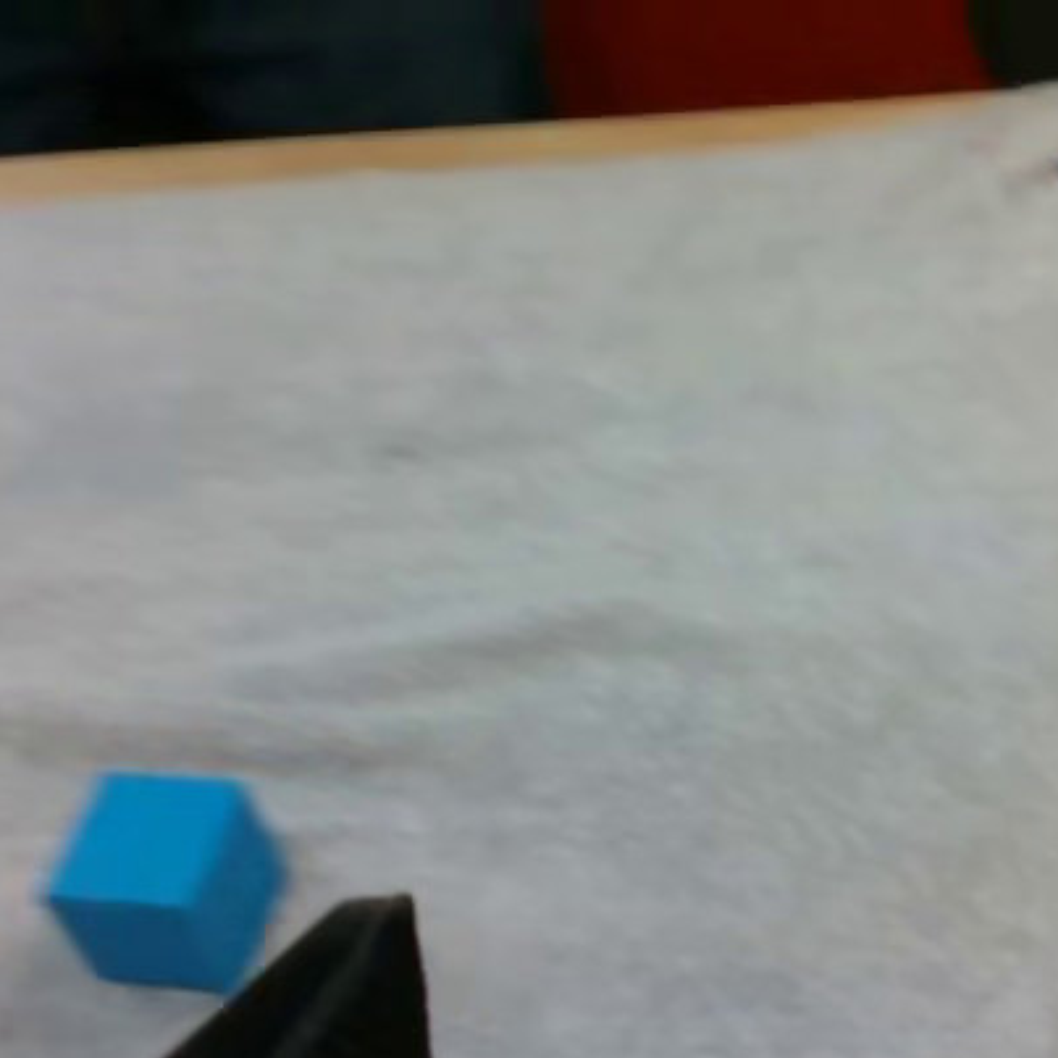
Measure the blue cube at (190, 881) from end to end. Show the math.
Real span ≈ 5.7 cm
Endpoints: (55, 868), (282, 891)
Span in pixels = √((282 − 55)² + (891 − 868)²) = 228 px
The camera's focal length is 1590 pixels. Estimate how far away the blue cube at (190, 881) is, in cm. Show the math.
Distance = focal length × real span / span in pixels = 1590 × 5.7 / 228 = 39.8 cm
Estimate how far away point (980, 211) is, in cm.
62.3
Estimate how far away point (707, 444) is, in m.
0.540
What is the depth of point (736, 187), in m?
0.651
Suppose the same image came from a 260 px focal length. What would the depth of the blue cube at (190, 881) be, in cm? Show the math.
Distance = focal length × real span / span in pixels = 260 × 5.7 / 228 = 6.5 cm
